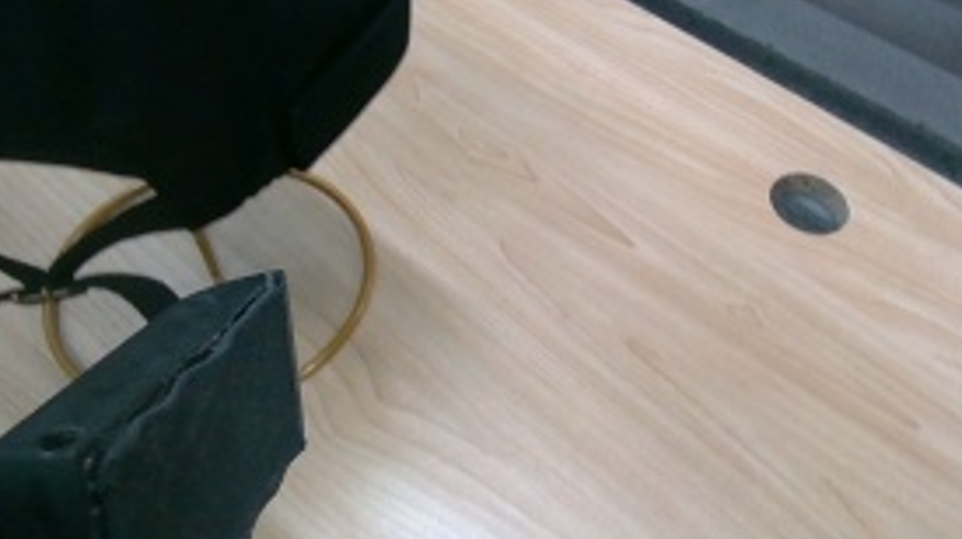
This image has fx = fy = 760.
[request] Is the grey disc located at column 806, row 201 too wide to fit in the gripper, which opens to 2.7 cm?
[reply] yes
[request] Against the grey disc located at column 806, row 201, is the cap located at column 99, row 5 positioned right or left in this shot?
[reply] left
[request] The cap located at column 99, row 5 doesn't move, so does the grey disc located at column 806, row 201 have to travel farther from the camera or closer to the camera to get to it?
[reply] closer
[request] Quick one: in the image, is the cap located at column 99, row 5 down or up from the grey disc located at column 806, row 201?
[reply] up
